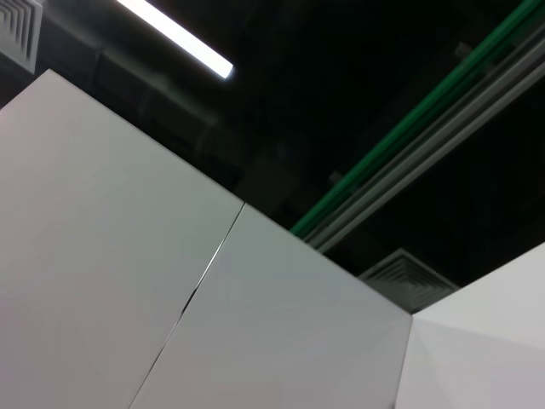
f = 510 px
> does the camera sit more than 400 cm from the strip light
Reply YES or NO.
NO
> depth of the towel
This photo doesn't show any towel.
